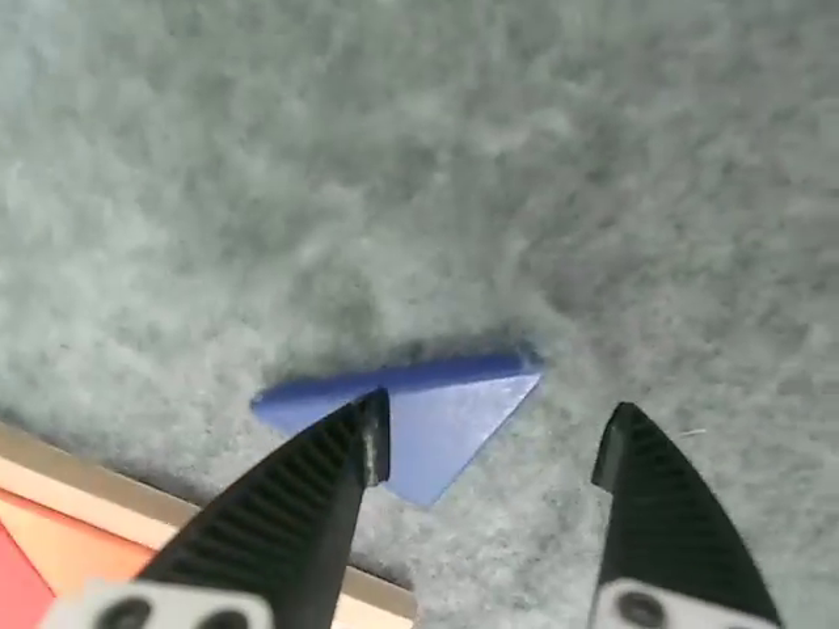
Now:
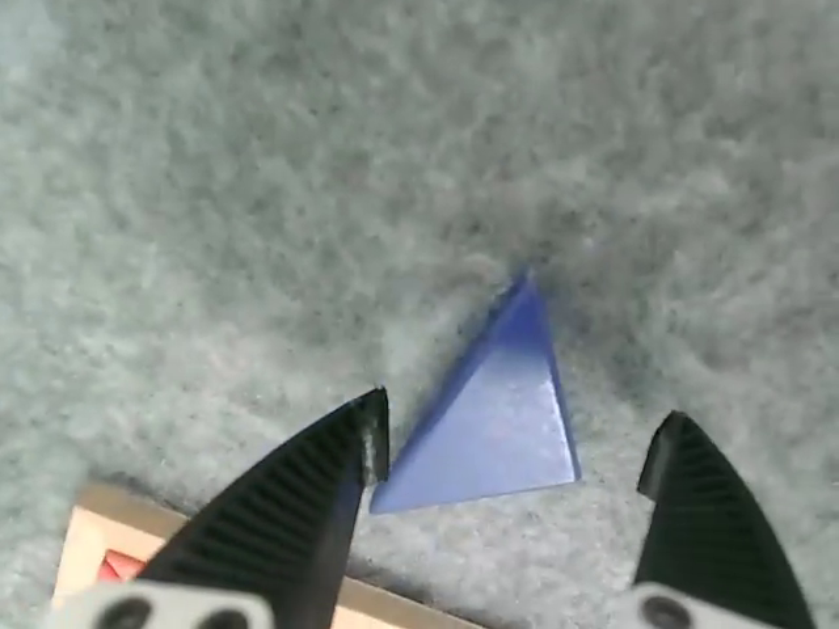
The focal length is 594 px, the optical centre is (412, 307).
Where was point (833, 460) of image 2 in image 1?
[682, 408]
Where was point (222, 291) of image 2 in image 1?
[86, 213]
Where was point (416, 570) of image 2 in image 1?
hidden
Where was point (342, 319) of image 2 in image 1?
[209, 247]
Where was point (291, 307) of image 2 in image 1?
[157, 233]
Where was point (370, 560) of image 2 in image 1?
hidden
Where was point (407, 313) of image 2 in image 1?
[273, 244]
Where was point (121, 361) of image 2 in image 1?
out of view
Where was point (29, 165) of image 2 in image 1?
out of view
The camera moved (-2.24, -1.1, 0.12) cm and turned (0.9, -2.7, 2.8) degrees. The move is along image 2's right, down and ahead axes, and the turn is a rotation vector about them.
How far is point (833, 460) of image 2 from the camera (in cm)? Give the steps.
Match in image 1: (682, 408)
Lens distortion: small
Without the rotation = (682, 408) rotated by (-0.9, 2.7, -2.8) degrees = (722, 406)
Disparity in x = 722 - 833 = -111 px
Pixels from centre = 722 - 412 = 310 px
Depth = (focal length * move right - pixels from centre * move ahead) / disparity = (594 * (-2.24) - 310 * 0.12) / (-111) = (-1330.56 - 37.2) / (-111) = -1367.76 / (-111) = 12.3 cm
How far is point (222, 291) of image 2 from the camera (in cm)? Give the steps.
Match in image 1: (86, 213)
Lens distortion: small
Without the rotation = (86, 213) rotated by (-0.9, 2.7, -2.8) degrees = (118, 240)
Disparity in x = 118 - 222 = -104 px
Pixels from centre = 118 - 412 = -294 px
Depth = (focal length * move right - pixels from centre * move ahead) / disparity = (594 * (-2.24) - (-294) * 0.12) / (-104) = (-1330.56 - (-35.28)) / (-104) = -1295.28 / (-104) = 12.5 cm
